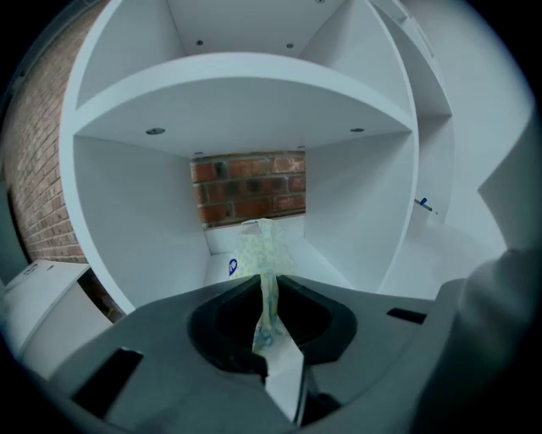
Query: Can you tell me which is farther away, the red brick wall at (x=248, y=185) or the white shelf at (x=356, y=183)? Answer in a sentence.
Result: Checking the red brick wall at (x=248, y=185) against the white shelf at (x=356, y=183), the farther from the camera turns out to be the red brick wall.
Query: Which has the lower depth value, the point at (x=258, y=209) or the point at (x=167, y=265)? Answer in a sentence.
Result: In the comparison between the point at (x=258, y=209) and the point at (x=167, y=265), the closer to the camera is the point at (x=167, y=265).
Query: How much farther off is the point at (x=212, y=251) than the point at (x=185, y=288) in cm? Answer in a sentence.
Result: Depth-wise, the point at (x=212, y=251) exceeds the point at (x=185, y=288) by 15.1 cm.
